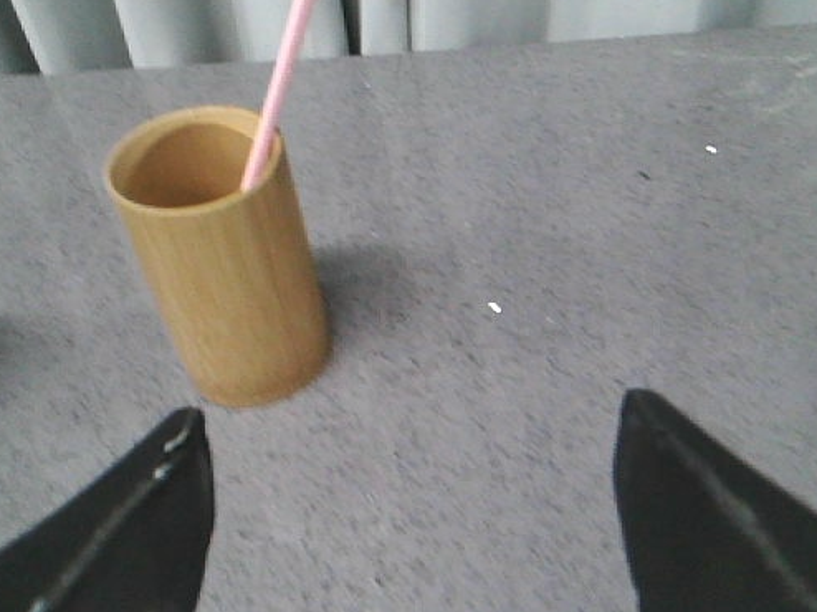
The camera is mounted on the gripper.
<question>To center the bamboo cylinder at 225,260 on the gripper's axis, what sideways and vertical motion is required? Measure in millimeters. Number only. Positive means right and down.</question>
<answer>-82, 61</answer>
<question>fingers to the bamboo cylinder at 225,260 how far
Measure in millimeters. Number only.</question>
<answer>246</answer>
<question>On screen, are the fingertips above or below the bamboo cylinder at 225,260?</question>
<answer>below</answer>
